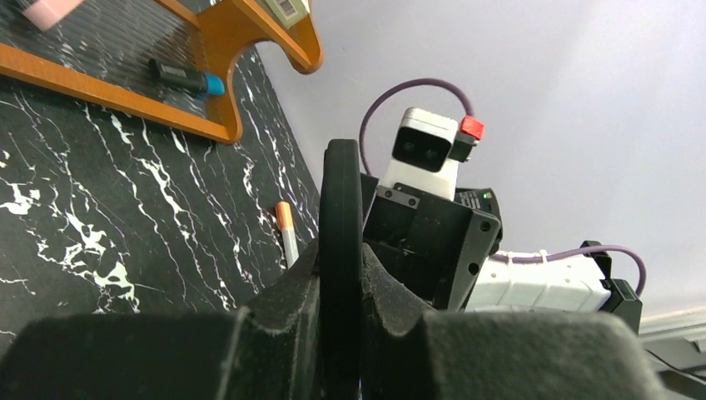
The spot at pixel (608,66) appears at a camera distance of 612 millimeters.
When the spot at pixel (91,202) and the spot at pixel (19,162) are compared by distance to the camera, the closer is the spot at pixel (19,162).
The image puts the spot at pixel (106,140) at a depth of 319 millimeters.
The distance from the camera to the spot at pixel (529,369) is 31 millimeters.
